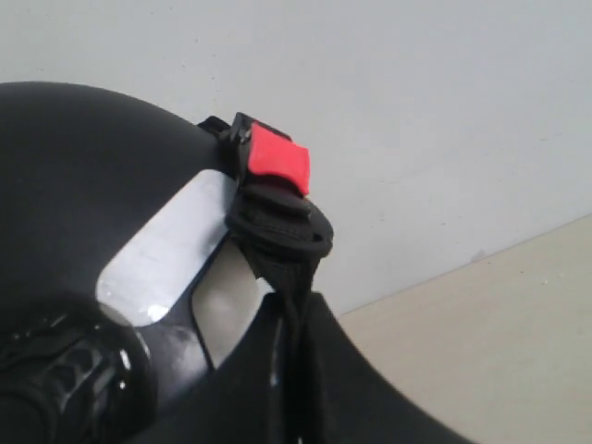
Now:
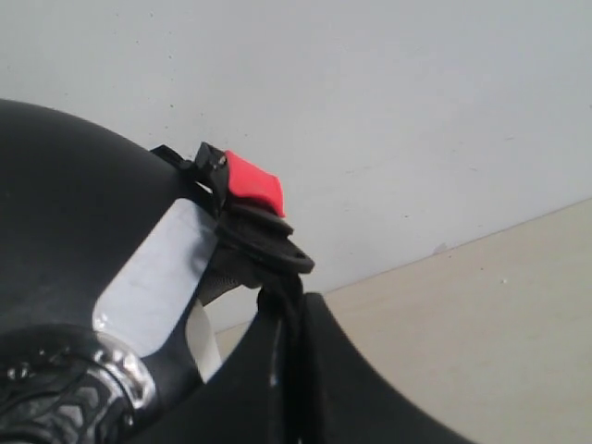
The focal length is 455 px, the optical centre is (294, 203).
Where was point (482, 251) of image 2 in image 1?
[521, 255]
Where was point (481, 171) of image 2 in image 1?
[515, 175]
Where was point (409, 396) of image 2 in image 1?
[453, 396]
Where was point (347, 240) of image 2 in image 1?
[384, 249]
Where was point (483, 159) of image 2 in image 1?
[516, 163]
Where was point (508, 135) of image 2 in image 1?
[540, 138]
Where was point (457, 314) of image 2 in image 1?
[498, 316]
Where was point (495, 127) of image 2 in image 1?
[526, 131]
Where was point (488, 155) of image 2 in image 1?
[522, 159]
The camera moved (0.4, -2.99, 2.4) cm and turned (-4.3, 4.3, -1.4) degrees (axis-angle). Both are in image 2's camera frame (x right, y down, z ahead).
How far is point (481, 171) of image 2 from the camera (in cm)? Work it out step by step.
Match in image 1: (515, 175)
Lens distortion: small
Corrected for the turn = (515, 175) rotated by (4.3, -4.3, 1.4) degrees = (477, 147)
Parallax in y = 147 - 171 = -24 px
Pixels from centre = 147 - 203 = -56 px
Depth = (focal length * move down - pixels from centre * move ahead) / parallax = (455 * (-2.99) - (-56) * 2.4) / (-24) = (-1360.45 - (-134.4)) / (-24) = -1226.05 / (-24) = 51.1 cm
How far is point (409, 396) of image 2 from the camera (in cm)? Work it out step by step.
Match in image 1: (453, 396)
Lens distortion: small
Corrected for the turn = (453, 396) rotated by (4.3, -4.3, 1.4) degrees = (408, 356)
Parallax in y = 356 - 396 = -40 px
Pixels from centre = 356 - 203 = 153 px
Depth = (focal length * move down - pixels from centre * move ahead) / parallax = (455 * (-2.99) - 153 * 2.4) / (-40) = (-1360.45 - 367.2) / (-40) = -1727.65 / (-40) = 43.2 cm
